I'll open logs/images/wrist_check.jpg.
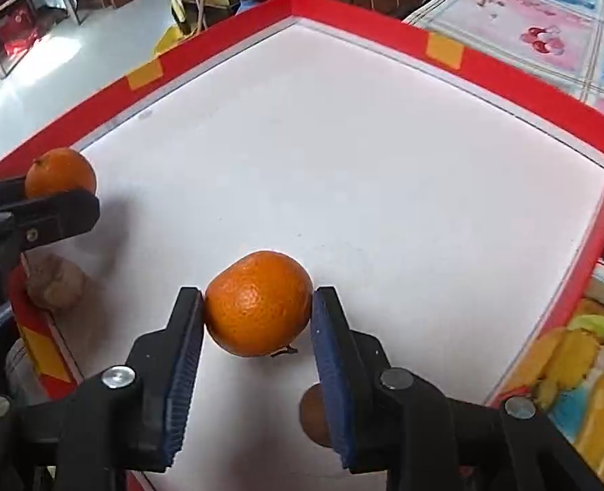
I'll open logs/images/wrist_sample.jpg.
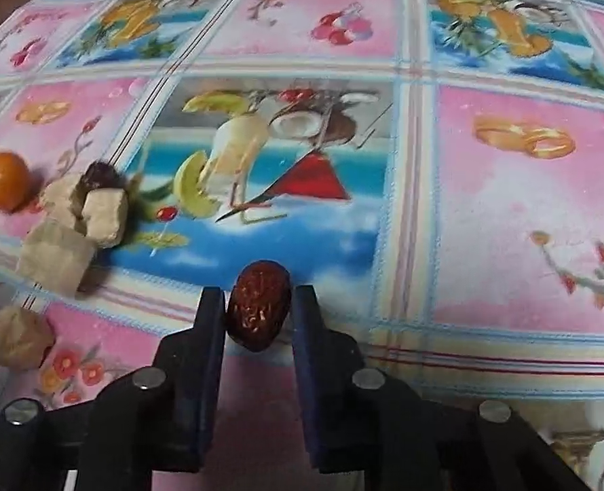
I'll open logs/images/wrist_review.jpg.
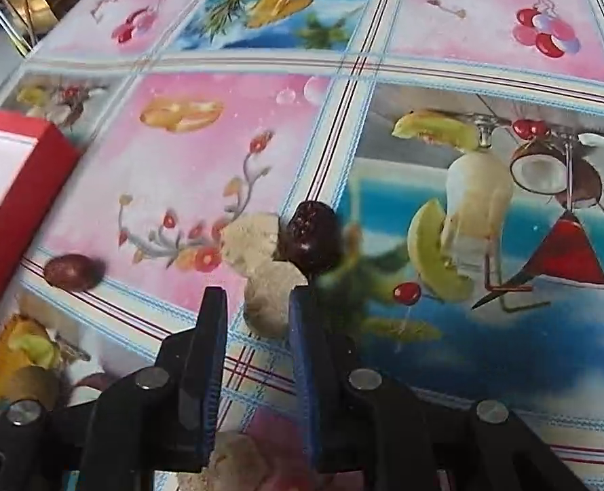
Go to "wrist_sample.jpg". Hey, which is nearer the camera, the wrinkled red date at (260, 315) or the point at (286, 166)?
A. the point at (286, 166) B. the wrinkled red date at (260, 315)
B
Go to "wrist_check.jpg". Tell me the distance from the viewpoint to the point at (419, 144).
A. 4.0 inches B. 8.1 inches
B
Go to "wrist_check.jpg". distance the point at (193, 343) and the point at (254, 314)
0.8 inches.
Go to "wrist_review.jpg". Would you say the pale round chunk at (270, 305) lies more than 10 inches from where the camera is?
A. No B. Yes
A
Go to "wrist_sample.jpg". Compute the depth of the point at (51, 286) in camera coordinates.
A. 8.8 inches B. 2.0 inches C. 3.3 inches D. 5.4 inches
D
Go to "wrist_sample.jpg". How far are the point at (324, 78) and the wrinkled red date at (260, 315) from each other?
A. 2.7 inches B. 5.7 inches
B
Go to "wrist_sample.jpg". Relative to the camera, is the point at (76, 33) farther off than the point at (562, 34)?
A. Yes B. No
A
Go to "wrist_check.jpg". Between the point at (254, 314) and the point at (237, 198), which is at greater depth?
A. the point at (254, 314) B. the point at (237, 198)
B
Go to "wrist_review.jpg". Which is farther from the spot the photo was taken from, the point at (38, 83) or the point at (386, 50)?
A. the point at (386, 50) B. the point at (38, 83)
B
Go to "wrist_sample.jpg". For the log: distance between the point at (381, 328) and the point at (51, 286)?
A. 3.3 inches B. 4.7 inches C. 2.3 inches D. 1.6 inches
B
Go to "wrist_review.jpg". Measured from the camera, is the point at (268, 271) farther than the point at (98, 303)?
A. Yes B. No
B
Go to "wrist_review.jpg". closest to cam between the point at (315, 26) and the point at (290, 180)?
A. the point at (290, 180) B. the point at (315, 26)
A
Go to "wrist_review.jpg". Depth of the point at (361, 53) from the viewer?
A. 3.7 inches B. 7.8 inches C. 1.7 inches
B
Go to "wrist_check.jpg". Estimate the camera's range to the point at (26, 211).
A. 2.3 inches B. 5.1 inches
B
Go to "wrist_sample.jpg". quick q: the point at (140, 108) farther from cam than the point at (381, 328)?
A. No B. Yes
B
